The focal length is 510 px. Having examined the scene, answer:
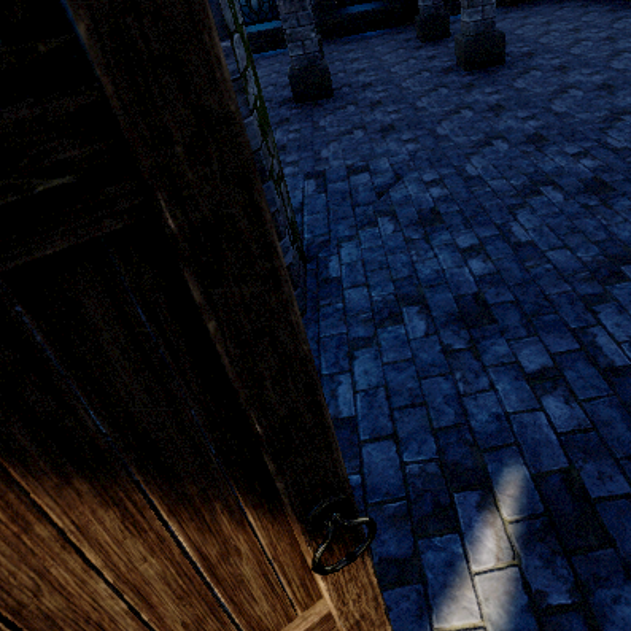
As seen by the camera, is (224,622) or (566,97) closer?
(224,622)

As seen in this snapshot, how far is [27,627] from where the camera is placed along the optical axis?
83cm

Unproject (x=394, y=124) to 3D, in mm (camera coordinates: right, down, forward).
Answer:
(1140, -2613, 7003)

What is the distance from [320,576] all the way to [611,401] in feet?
6.33

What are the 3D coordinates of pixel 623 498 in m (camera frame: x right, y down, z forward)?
(1.28, 0.76, 1.95)

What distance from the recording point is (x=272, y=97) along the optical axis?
1004cm

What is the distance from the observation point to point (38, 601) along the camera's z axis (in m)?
0.82

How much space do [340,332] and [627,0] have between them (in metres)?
13.7

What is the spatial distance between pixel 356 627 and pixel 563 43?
10.9 m

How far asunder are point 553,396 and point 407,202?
9.14 ft

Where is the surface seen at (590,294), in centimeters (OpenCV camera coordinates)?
(177, -13, 307)

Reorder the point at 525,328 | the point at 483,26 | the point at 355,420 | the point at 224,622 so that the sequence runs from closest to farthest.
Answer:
the point at 224,622, the point at 355,420, the point at 525,328, the point at 483,26

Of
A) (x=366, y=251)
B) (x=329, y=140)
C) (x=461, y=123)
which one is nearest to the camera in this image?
(x=366, y=251)

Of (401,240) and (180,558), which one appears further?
(401,240)

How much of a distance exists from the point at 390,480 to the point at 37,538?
177cm

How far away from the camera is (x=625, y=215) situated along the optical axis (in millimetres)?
3763

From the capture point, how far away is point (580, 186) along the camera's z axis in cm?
432

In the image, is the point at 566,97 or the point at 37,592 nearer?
the point at 37,592

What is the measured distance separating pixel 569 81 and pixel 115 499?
8304 mm

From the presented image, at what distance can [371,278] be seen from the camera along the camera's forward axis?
381 centimetres

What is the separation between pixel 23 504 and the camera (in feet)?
2.44

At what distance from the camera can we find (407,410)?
2.64 metres

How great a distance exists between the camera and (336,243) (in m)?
4.41
